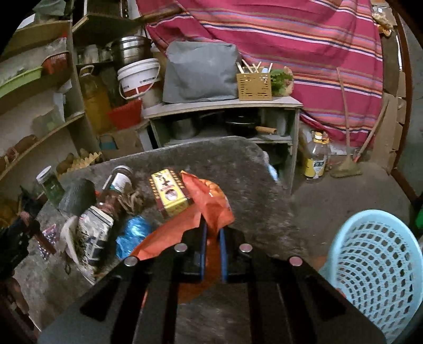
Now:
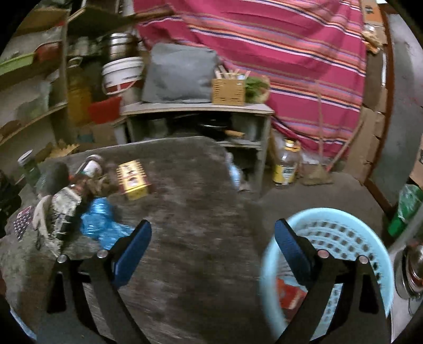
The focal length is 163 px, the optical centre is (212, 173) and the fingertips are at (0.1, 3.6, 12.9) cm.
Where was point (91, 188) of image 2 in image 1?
[122, 204]
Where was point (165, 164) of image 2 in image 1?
[203, 171]
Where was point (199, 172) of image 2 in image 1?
[242, 179]
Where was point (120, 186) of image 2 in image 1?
[157, 201]
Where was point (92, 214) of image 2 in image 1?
[129, 237]
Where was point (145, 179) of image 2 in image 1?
[184, 191]
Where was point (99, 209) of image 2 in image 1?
[136, 231]
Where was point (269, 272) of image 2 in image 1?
[334, 280]
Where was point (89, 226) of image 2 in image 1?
[127, 251]
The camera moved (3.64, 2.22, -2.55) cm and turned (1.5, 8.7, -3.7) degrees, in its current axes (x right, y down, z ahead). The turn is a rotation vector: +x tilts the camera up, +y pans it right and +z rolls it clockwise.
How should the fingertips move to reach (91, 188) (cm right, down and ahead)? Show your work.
Same point in image 1: (122, 204)
Lens distortion: significant, but it mostly cancels in the depth
Without the rotation = (122, 204) rotated by (-1.5, -8.7, 3.7) degrees = (84, 205)
Shift in y = 205 - 188 = 17 px
Pixels from centre = 205 - 173 = 32 px
Depth = (focal length · move down - pixels from centre · move ahead) / shift = (163 · 2.22 - 32 · (-2.55)) / 17 = (361.86 - (-81.6)) / 17 = 443.46 / 17 = 26.1 cm
Right of the camera ≈ -24.4 cm
Down from the camera ≈ 3.0 cm
From the fingertips = (right, down, depth) - fingertips = (-24.4, 3.0, 26.1) - (0.1, 3.6, 12.9) = (-24.5, -0.6, 13.2) cm
Between the fingers? no
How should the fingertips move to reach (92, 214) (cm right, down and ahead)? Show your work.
Same point in image 1: (129, 237)
Lens distortion: significant, but it mostly cancels in the depth
Without the rotation = (129, 237) rotated by (-1.5, -8.7, 3.7) degrees = (89, 242)
Shift in y = 242 - 214 = 28 px
Pixels from centre = 242 - 173 = 69 px
Depth = (focal length · move down - pixels from centre · move ahead) / shift = (163 · 2.22 - 69 · (-2.55)) / 28 = (361.86 - (-175.95)) / 28 = 537.81 / 28 = 19.2 cm
Right of the camera ≈ -18.0 cm
Down from the camera ≈ 6.1 cm
From the fingertips = (right, down, depth) - fingertips = (-18.0, 6.1, 19.2) - (0.1, 3.6, 12.9) = (-18.1, 2.5, 6.3) cm
Between the fingers? no
